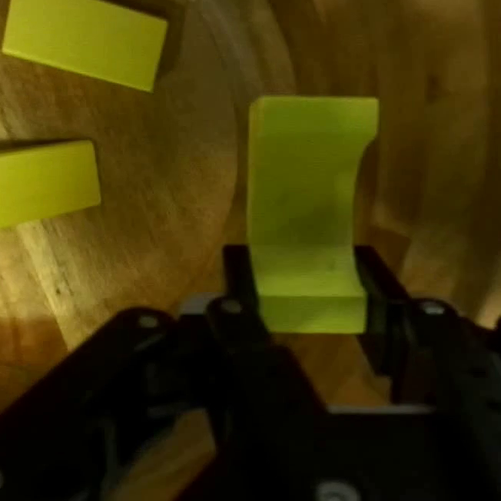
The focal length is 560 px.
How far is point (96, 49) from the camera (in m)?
0.222
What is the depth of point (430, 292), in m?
0.186
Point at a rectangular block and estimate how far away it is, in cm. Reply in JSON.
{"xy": [311, 133], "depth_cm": 16.4}
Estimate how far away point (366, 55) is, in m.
0.199
